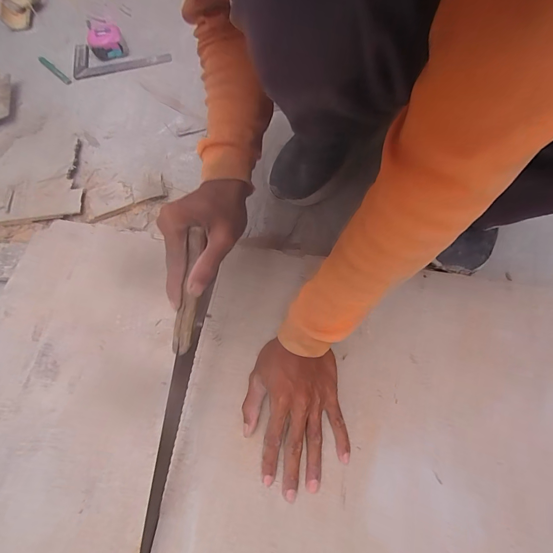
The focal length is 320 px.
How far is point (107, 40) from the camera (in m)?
0.712
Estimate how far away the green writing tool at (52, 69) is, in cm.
72.6
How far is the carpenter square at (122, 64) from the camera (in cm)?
73.2
